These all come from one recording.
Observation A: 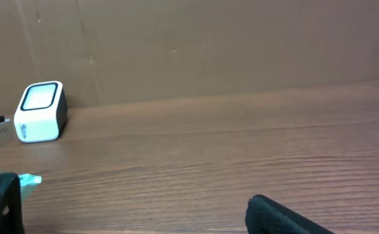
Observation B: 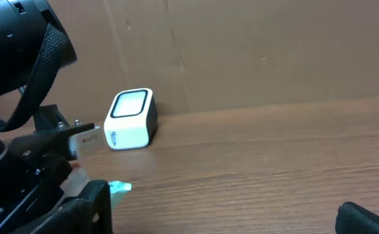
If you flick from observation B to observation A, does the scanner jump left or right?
left

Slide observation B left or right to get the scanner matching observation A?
left

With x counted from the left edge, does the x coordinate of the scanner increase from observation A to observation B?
yes

